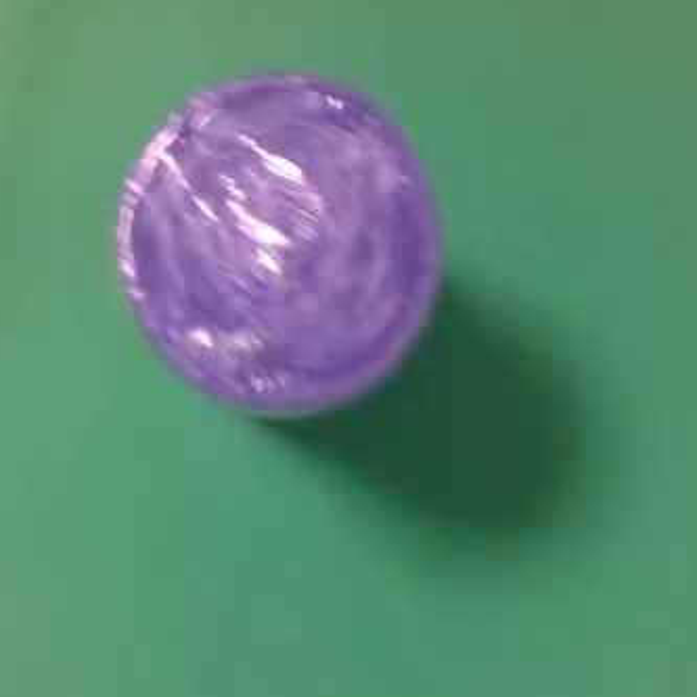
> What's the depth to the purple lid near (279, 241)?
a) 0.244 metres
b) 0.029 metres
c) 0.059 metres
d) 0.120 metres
a
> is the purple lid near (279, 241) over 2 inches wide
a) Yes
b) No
a
